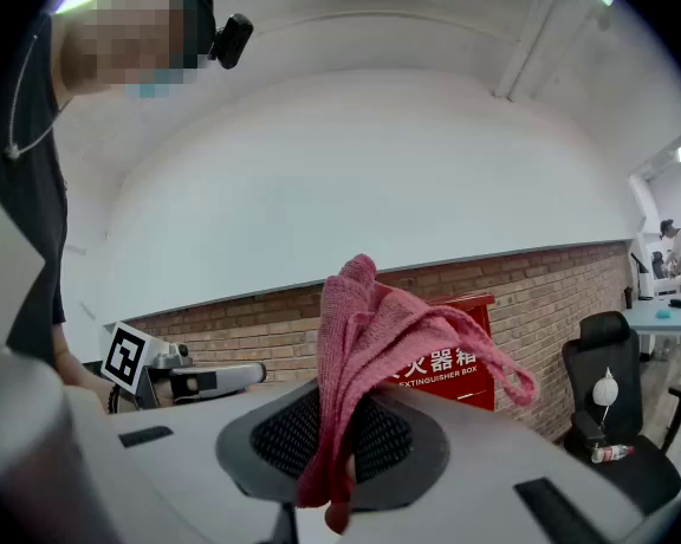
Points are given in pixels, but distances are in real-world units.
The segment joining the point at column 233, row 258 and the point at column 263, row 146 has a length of 684 mm.
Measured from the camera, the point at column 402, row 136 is 818 mm away.
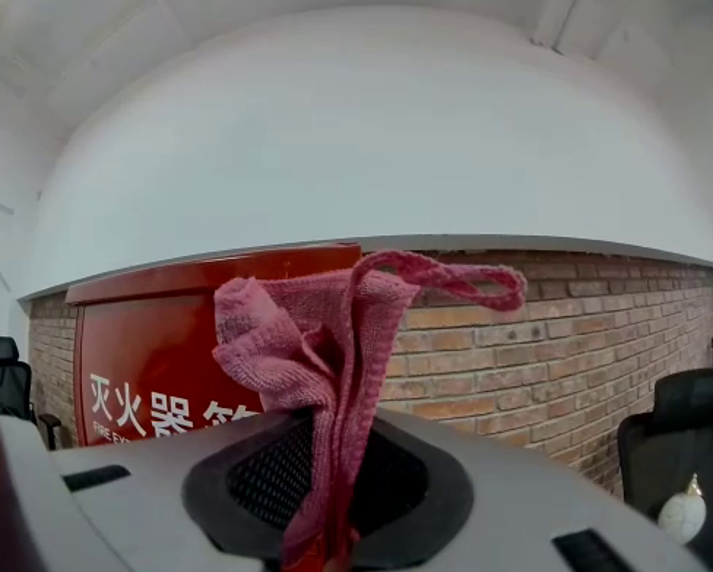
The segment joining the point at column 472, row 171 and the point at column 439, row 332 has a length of 417 mm.
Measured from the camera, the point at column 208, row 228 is 485 mm away.
